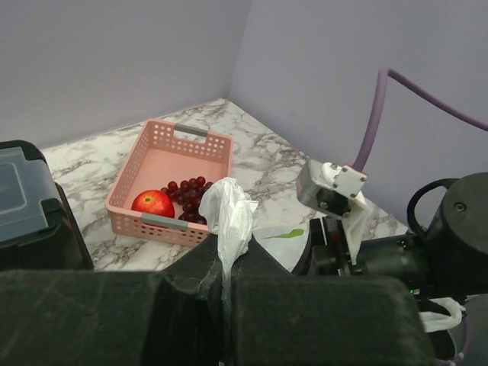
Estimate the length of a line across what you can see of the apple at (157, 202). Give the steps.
Physical span ≈ 6.8 cm
Edges: (136, 198), (173, 205)
Span in pixels = sqrt((173 - 136)^2 + (205 - 198)^2) = 38 px
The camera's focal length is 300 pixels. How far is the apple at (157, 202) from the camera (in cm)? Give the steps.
Depth = focal length * physical span / span in pixels = 300 * 6.8 / 38 = 53.7 cm
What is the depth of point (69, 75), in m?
0.611
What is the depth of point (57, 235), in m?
0.316
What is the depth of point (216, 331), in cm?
7.1
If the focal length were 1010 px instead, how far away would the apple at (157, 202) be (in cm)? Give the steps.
Depth = focal length * physical span / span in pixels = 1010 * 6.8 / 38 = 180.7 cm
